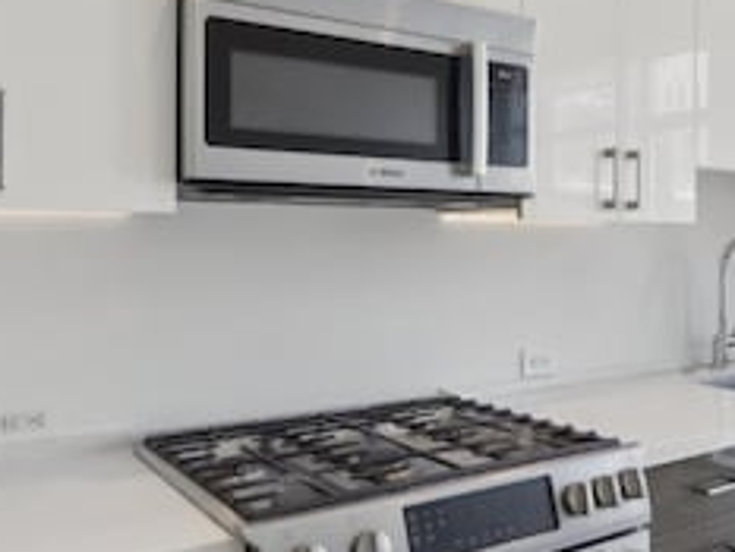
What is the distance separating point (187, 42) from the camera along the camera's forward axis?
1.69 metres

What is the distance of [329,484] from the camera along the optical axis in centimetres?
154

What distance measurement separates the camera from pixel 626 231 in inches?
106

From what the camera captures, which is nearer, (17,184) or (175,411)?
(17,184)

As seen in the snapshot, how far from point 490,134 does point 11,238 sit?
3.28 ft

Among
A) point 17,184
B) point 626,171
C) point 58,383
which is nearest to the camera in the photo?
point 17,184

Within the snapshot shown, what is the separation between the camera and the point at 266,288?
2.13 metres

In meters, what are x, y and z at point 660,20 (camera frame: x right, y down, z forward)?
(0.79, -0.68, 2.34)

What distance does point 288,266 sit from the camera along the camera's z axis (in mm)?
2148

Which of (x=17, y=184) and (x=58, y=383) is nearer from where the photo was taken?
(x=17, y=184)

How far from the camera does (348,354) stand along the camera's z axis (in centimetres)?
223

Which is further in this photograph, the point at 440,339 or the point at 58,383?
the point at 440,339

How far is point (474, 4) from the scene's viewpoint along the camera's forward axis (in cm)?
199

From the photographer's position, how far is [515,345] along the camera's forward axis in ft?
8.12

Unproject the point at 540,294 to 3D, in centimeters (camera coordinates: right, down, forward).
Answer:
(50, 5, 252)

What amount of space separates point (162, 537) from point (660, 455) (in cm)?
103

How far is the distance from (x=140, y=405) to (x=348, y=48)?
2.82ft

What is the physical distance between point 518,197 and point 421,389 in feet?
1.91

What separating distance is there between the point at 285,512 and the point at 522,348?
123 centimetres

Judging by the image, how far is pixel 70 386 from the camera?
191cm

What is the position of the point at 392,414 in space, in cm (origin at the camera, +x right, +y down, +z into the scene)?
(7, 33, 213)

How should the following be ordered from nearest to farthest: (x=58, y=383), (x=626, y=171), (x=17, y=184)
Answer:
1. (x=17, y=184)
2. (x=58, y=383)
3. (x=626, y=171)

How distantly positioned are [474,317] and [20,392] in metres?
1.11
